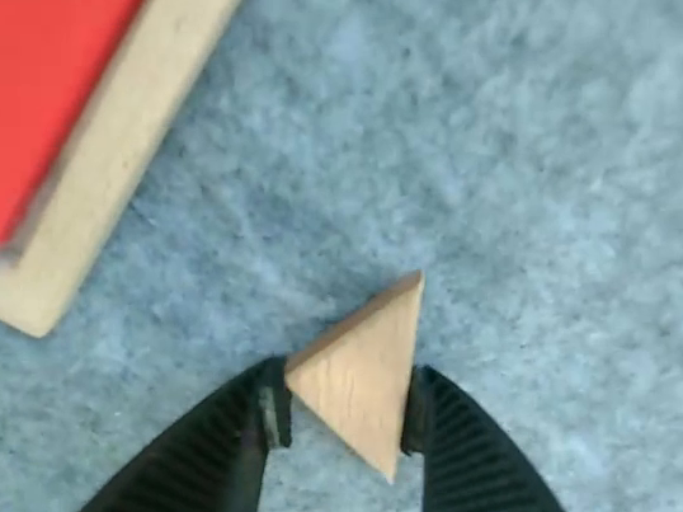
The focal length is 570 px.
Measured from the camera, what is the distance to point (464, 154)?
0.099 m

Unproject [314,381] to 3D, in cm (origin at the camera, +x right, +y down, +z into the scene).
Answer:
(-0.5, 2.3, 10.4)

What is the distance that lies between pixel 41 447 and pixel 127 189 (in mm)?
70

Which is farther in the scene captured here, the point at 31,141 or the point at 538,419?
the point at 538,419

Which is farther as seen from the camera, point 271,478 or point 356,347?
point 271,478

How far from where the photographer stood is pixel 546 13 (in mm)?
90

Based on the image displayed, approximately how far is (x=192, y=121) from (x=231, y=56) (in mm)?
13

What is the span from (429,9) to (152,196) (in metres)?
0.057

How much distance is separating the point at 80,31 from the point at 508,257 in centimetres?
7.9

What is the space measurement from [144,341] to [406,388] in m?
0.054

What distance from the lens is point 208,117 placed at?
9.8 centimetres

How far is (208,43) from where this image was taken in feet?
0.289

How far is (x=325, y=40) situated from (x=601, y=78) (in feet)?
0.146

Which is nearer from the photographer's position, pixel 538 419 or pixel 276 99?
pixel 276 99

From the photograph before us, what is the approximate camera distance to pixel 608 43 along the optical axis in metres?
0.091

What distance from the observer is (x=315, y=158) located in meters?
0.100

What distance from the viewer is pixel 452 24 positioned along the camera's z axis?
91 mm

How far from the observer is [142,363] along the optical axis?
0.118 meters

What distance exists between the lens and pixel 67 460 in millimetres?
129

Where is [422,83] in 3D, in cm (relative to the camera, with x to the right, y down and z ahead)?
(1.3, -2.8, 9.5)

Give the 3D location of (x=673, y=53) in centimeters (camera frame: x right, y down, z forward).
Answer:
(5.2, -3.2, 9.1)
